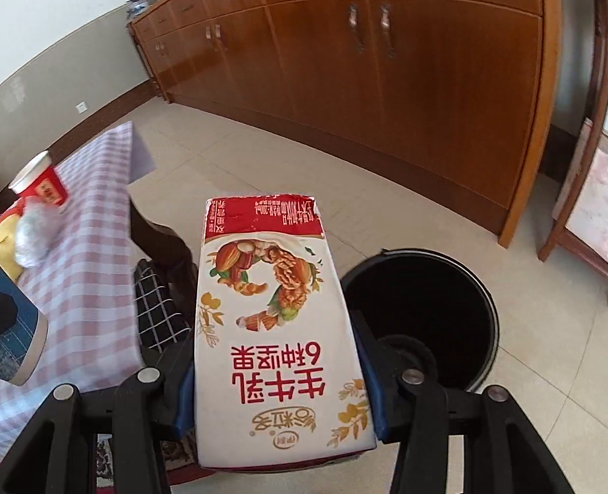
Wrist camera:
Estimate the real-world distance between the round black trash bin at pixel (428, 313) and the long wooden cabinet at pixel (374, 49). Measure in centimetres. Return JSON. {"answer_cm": 58.8}
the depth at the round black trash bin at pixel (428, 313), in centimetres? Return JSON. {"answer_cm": 49.7}
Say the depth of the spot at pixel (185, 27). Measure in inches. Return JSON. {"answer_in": 42.3}
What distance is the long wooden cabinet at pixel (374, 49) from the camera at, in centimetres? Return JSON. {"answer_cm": 58.4}
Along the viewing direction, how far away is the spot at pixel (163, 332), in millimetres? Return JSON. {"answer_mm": 549}
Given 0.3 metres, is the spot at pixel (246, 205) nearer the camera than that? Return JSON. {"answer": true}
